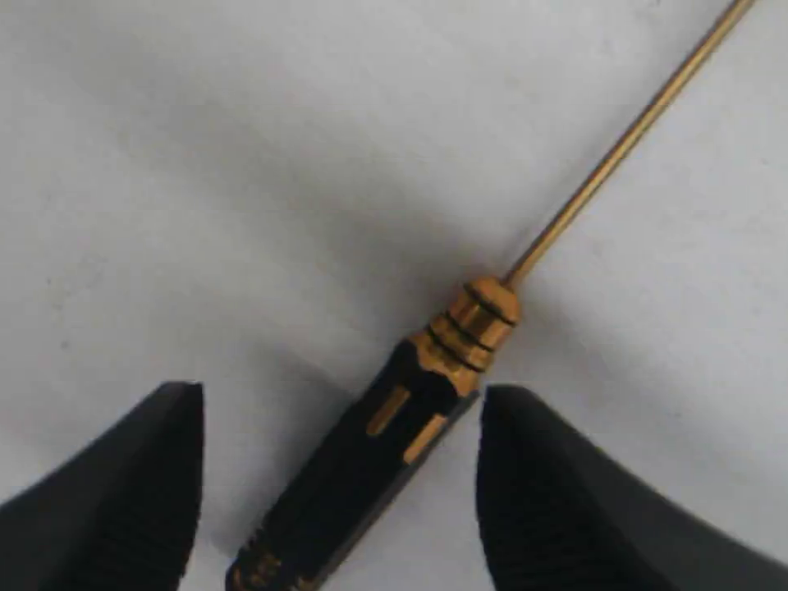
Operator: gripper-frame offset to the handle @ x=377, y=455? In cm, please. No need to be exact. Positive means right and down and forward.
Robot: [1, 2, 2]
